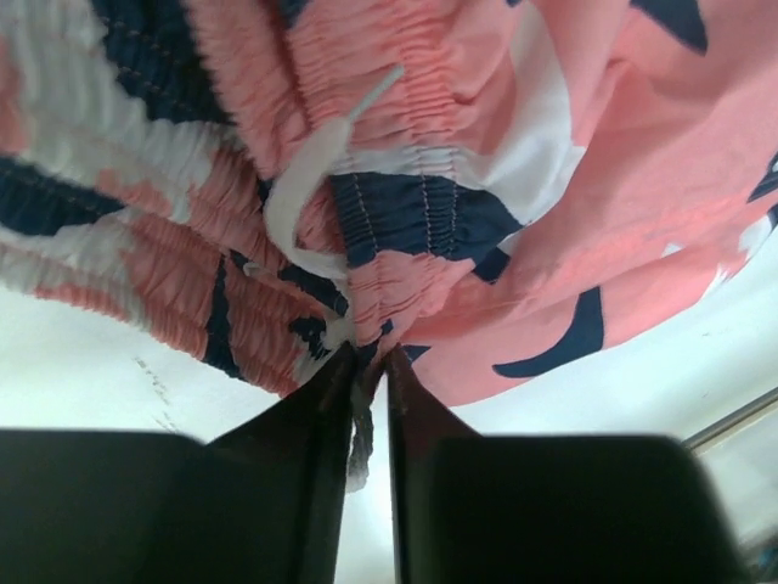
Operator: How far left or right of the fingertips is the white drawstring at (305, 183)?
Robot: 1.1 cm to the left.
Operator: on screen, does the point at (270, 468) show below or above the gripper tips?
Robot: Below.
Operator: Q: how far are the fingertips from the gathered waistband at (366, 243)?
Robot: Around 5.1 cm.
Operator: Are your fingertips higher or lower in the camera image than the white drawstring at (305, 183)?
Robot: Lower.
